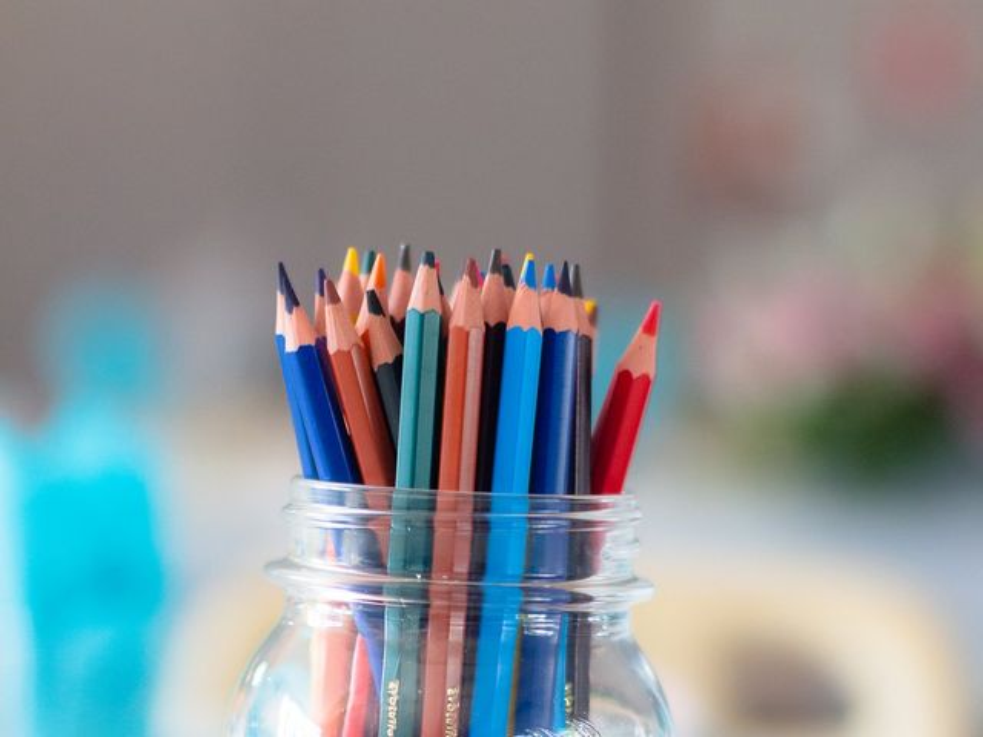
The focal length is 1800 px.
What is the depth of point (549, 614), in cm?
35.9
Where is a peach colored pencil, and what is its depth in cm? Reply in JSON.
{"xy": [358, 399], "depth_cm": 35.9}
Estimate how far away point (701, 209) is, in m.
0.481
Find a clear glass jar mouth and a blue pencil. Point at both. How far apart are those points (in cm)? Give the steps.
Clear glass jar mouth: pixel (461, 548), depth ~ 35.6 cm
Blue pencil: pixel (552, 541), depth ~ 35.8 cm
Offset across the image ~ 1.8 cm
Depth offset = 35.8 - 35.6 = 0.2 cm
Distance = sqrt(offset across the image**2 + depth offset**2) = sqrt(1.8**2 + 0.2**2) = 1.8 cm
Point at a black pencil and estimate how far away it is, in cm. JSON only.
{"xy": [487, 447], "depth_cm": 36.2}
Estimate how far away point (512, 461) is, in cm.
35.6
